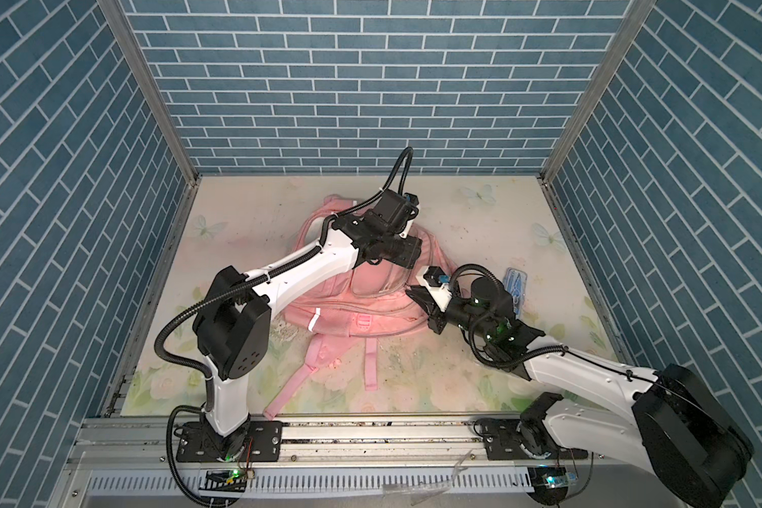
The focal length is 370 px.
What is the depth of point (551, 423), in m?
0.628
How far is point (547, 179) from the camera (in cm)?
126.5
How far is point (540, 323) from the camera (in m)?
0.919
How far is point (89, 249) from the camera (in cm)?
78.9
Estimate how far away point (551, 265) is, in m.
1.051
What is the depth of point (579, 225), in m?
1.120
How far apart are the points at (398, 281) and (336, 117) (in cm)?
53.5
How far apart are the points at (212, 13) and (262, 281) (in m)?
0.697
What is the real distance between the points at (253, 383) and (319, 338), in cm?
16.9
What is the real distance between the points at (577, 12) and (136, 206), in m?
1.181
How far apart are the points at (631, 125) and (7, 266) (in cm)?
129.5
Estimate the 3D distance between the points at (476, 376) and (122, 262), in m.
0.877
